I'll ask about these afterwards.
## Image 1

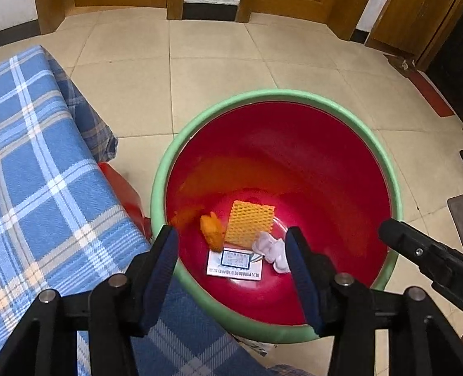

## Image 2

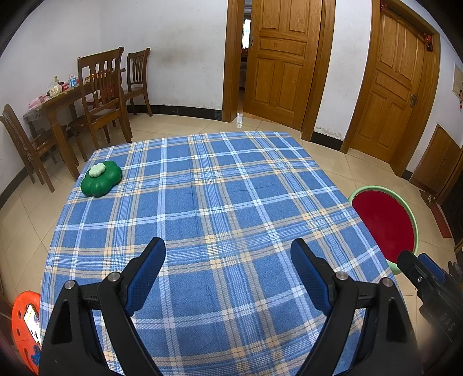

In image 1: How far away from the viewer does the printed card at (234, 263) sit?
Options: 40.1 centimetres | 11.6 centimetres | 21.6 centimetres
40.1 centimetres
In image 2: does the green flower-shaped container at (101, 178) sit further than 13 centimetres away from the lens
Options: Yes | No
Yes
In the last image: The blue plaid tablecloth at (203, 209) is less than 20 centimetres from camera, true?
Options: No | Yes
No
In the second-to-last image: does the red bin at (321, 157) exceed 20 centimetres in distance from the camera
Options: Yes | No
Yes
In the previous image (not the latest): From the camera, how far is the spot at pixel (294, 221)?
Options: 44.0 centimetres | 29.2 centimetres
44.0 centimetres
